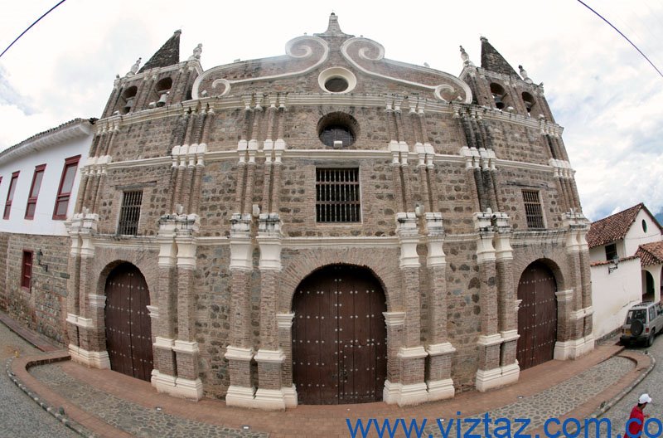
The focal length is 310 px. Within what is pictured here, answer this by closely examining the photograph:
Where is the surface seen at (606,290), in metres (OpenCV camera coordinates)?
(10.76, 2.81, 12.01)

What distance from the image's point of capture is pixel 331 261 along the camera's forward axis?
7578mm

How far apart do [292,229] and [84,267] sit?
6.68 m

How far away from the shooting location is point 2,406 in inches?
263

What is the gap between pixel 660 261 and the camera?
16.4m

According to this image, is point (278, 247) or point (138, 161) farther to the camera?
point (138, 161)

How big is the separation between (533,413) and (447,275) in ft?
11.2

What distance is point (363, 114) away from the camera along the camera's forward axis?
8.66m

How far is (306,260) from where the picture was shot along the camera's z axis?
7570mm

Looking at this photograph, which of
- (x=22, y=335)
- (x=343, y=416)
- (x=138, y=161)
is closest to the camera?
(x=343, y=416)

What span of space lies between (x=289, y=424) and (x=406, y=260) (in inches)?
176

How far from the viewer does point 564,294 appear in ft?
31.9

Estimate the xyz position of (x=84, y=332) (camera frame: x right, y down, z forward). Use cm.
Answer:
(-741, 339, 918)

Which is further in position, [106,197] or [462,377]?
[106,197]

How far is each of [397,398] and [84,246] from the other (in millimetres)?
9876

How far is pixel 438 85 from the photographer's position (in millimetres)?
9492

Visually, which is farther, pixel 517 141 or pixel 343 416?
pixel 517 141

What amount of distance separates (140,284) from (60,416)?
131 inches

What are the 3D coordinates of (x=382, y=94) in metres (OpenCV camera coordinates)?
(1.45, -3.54, 8.71)

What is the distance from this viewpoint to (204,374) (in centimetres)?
770

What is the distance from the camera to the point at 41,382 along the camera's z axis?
26.2ft

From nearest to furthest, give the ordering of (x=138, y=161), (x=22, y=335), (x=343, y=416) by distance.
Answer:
(x=343, y=416), (x=138, y=161), (x=22, y=335)

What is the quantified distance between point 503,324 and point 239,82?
33.4 feet
